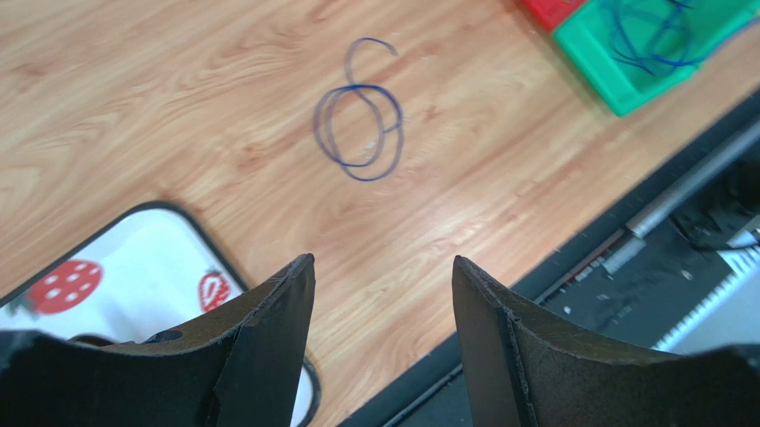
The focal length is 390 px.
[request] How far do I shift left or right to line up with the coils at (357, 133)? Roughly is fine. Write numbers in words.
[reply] left thirty-two millimetres
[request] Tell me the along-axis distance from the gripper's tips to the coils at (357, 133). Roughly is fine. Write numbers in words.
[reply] two hundred forty-nine millimetres
